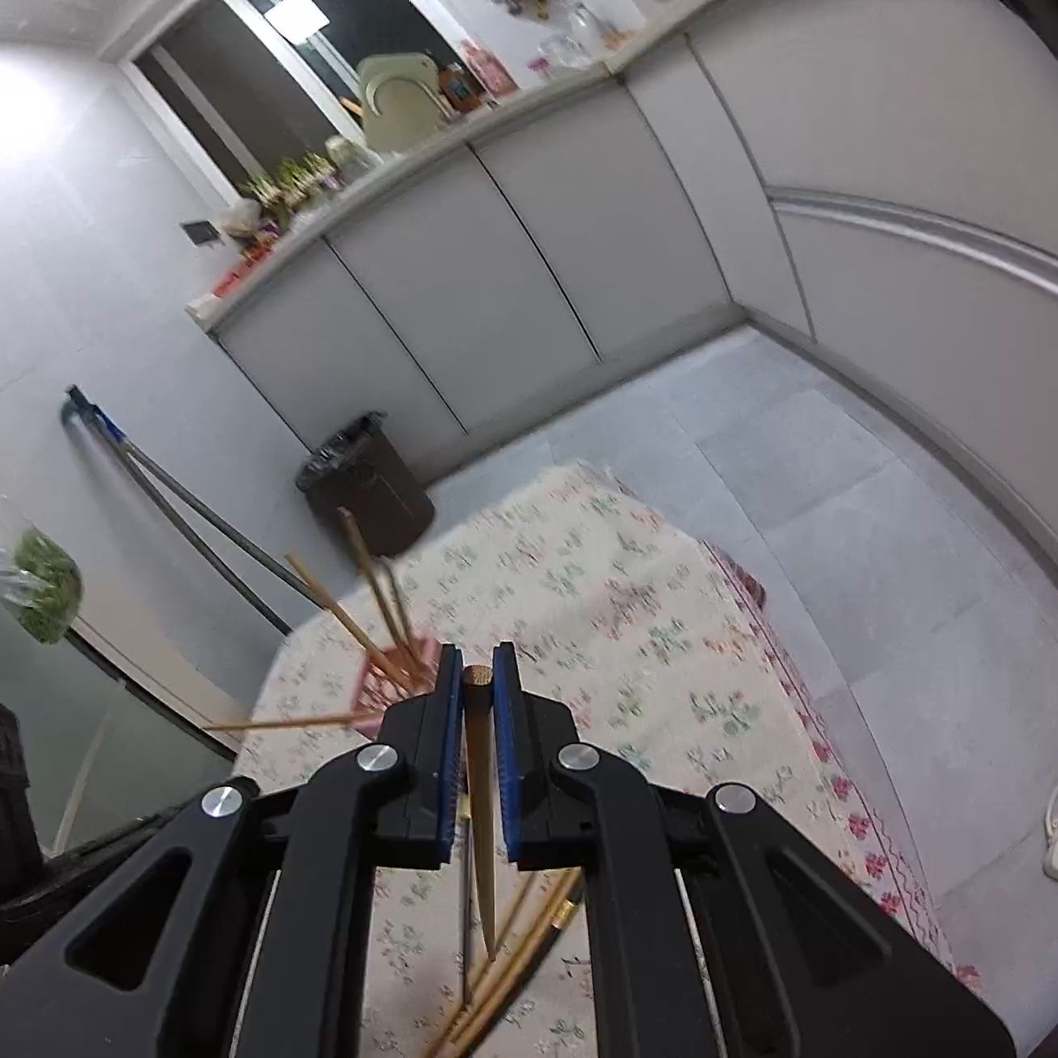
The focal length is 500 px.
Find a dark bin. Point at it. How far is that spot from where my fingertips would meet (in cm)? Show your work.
Where the fingertips would meet: at (481, 676), depth ≈ 12.9 cm
Dark bin: at (357, 472), depth ≈ 111.2 cm
Forward = object depth - fingertip depth = 111.2 - 12.9 = 98.3 cm
Right of the fingertips ≈ -27.4 cm
Down from the fingertips ≈ -18.5 cm
Total distance = sqrt(forward^2 + right^2 + down^2) = sqrt(98.3^2 + (-27.4)^2 + (-18.5)^2) = 103.7 cm
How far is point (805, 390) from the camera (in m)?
0.837
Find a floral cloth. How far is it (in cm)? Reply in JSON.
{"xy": [629, 622], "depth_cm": 40.0}
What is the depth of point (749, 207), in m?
0.697
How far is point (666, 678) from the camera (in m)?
0.344
